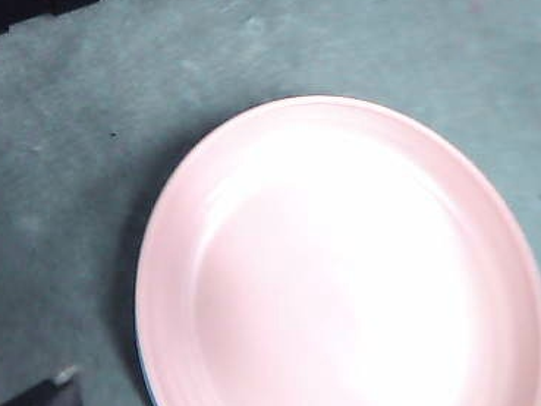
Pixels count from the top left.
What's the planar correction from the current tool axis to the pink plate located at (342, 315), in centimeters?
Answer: It's 1.0 cm right and 7.9 cm down in the gripper's frame.
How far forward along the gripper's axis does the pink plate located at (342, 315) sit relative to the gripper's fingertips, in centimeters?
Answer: About 17.3 cm along the axis.
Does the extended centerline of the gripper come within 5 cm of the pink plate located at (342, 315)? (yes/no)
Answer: no
